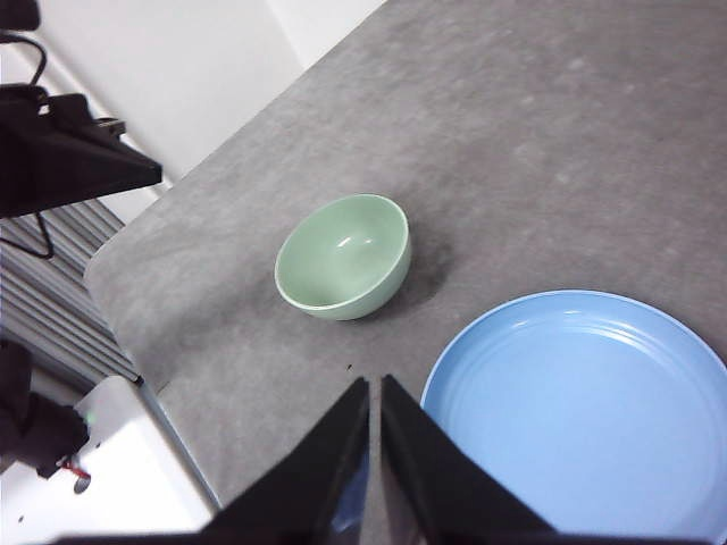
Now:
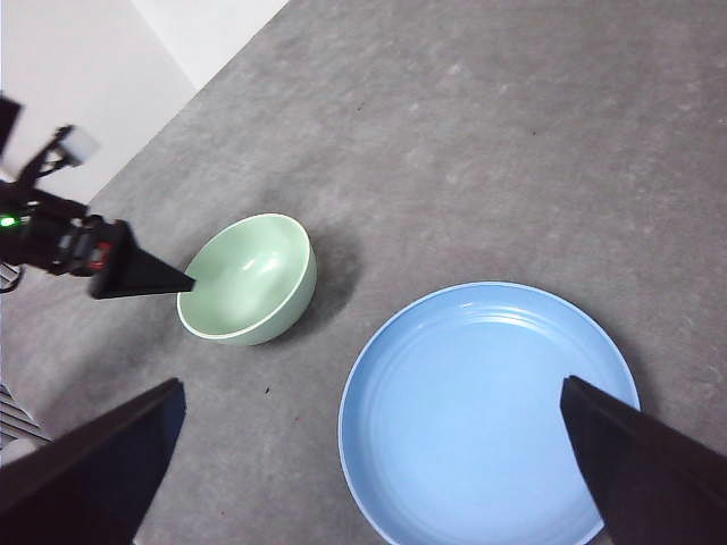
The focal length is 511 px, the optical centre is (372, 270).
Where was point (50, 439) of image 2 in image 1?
[142, 377]
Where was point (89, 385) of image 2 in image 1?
[184, 335]
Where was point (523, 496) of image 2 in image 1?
[606, 517]
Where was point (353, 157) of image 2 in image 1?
[458, 146]
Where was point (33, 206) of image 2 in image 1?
moved
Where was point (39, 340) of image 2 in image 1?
[142, 287]
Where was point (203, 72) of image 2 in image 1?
[311, 48]
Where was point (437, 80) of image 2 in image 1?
[557, 74]
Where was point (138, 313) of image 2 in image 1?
[234, 275]
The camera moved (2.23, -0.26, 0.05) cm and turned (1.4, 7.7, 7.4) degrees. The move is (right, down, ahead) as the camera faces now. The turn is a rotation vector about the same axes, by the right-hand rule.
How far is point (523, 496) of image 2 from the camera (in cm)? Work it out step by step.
In image 1: (606, 517)
Lens distortion: small
Without the rotation = (606, 517) rotated by (-1.4, -7.7, -7.4) degrees = (558, 492)
Parallax in x = 558 - 523 = 35 px
Pixels from centre = 558 - 372 = 186 px
Depth = (focal length * move right - pixels from centre * move ahead) / parallax = (511 * 2.23 - 186 * 0.05) / 35 = (1139.53 - 9.3) / 35 = 1130.23 / 35 = 32.3 cm
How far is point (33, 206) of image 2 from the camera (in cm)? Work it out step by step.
In image 1: it moved, so can't triangulate
Depth by eye ≈ 37.8 cm
